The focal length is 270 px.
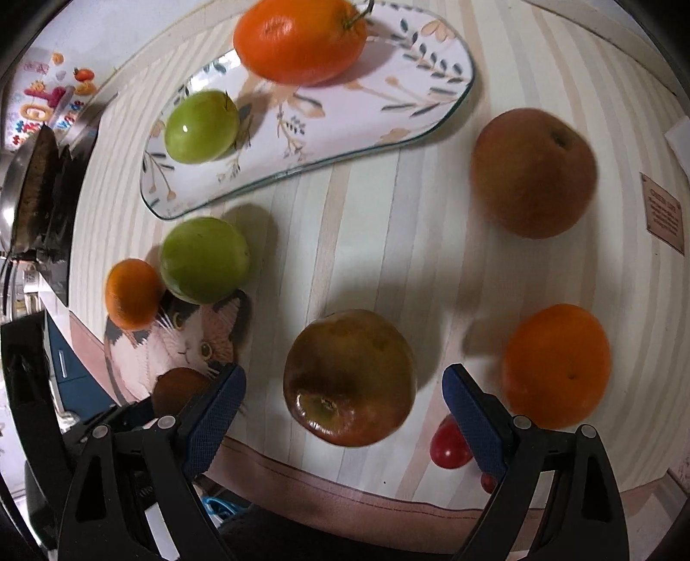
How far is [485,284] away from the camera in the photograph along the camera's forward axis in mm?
130

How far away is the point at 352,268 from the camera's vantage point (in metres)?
0.151

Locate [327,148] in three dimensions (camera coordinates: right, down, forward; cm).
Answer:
(-0.9, -8.3, 13.7)

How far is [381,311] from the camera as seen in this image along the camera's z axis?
0.147 metres

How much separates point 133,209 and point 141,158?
2.67 inches

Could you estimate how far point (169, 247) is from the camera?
13.0cm

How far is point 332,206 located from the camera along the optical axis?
0.154m

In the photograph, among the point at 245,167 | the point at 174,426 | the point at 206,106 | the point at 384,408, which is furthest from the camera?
the point at 245,167

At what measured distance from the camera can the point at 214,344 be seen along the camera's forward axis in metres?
0.185

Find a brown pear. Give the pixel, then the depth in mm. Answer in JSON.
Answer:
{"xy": [534, 172], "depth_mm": 75}

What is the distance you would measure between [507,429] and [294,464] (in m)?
0.163

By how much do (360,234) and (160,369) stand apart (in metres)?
0.227

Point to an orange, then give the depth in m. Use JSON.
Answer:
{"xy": [556, 360], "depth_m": 0.083}

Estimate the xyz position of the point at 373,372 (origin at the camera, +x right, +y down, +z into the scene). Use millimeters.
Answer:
(12, 30, 98)

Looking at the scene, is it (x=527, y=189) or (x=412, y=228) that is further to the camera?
(x=412, y=228)

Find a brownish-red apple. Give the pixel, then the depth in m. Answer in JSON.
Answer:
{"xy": [348, 378], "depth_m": 0.097}

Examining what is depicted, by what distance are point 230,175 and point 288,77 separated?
0.081m

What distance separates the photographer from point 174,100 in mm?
168

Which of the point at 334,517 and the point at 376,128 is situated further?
the point at 334,517

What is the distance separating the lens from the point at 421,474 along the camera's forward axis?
0.142 m

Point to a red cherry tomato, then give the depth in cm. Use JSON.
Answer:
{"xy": [448, 444], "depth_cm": 12.1}
